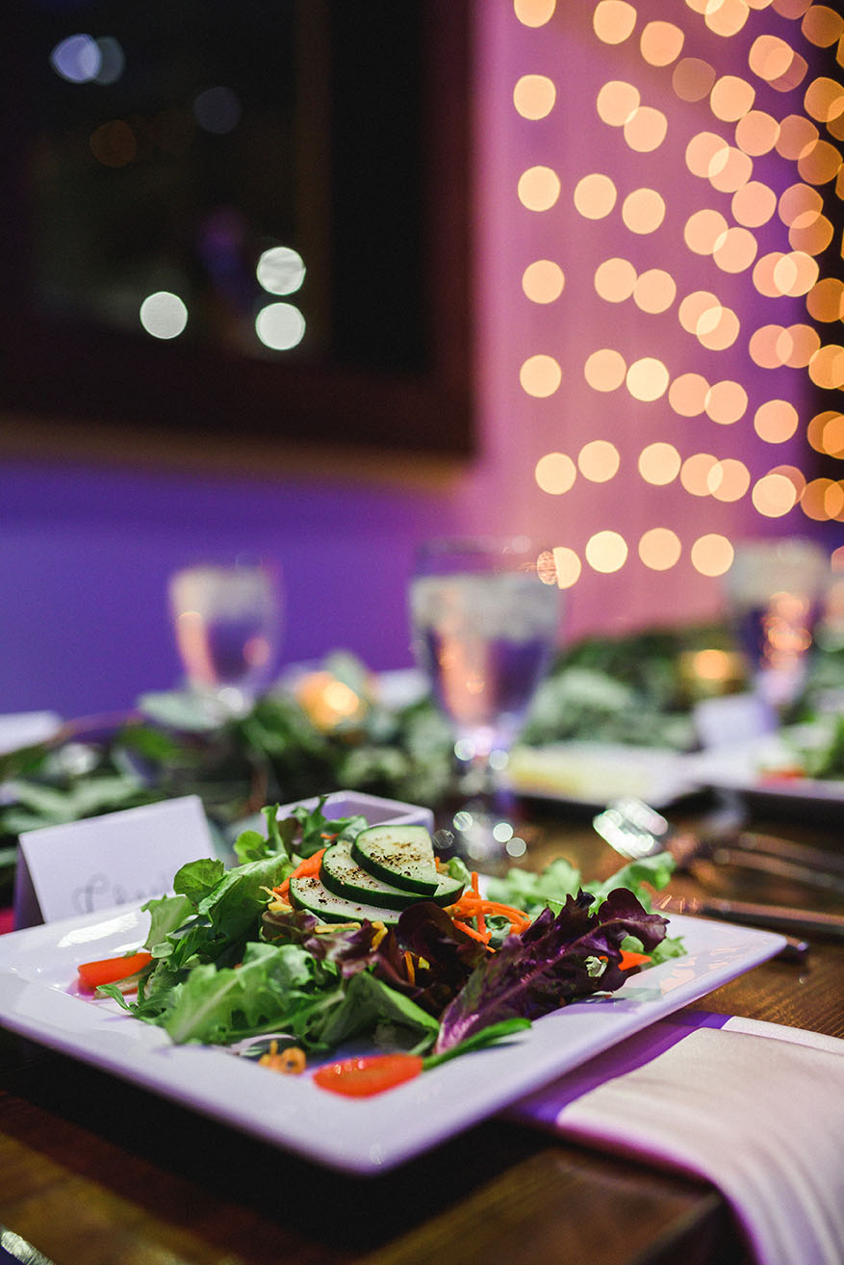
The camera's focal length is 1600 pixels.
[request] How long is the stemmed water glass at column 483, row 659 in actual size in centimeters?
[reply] 16.2
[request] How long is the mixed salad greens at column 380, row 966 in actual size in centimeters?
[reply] 20.3
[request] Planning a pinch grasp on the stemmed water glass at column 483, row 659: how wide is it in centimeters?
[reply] 7.0
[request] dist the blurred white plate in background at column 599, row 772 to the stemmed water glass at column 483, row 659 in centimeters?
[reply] 11.7
